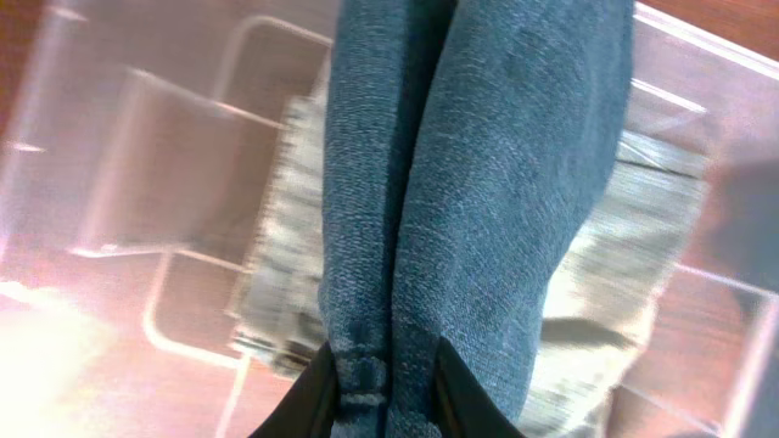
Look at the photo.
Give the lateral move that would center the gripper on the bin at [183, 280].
Left 152 mm.
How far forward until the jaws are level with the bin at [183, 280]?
About 166 mm.
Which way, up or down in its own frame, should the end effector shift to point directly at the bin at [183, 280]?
Down.
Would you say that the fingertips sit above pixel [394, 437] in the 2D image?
Yes.
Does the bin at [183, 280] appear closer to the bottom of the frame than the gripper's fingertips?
No.
